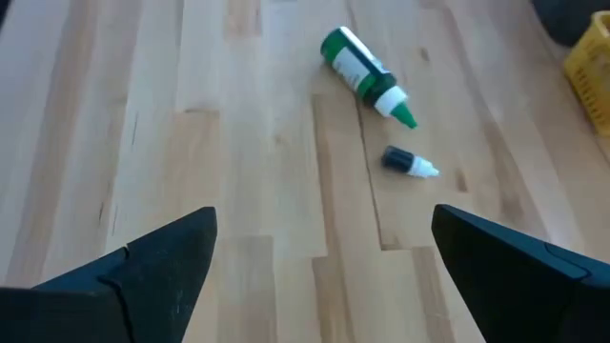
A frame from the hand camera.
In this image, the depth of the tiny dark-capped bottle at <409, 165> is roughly 26.4 centimetres.
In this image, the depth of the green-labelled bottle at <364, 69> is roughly 27.7 centimetres.
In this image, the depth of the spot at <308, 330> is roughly 22.8 centimetres.
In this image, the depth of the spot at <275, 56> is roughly 32.1 centimetres.
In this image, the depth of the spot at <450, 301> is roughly 23.8 centimetres.
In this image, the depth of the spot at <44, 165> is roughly 26.7 centimetres.
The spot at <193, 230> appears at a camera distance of 8.6 centimetres.
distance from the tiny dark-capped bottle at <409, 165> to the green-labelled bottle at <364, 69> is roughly 9.4 centimetres
